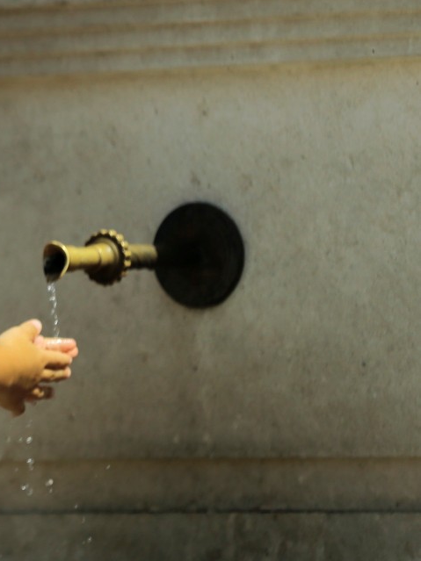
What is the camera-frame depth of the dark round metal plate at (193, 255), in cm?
703.8
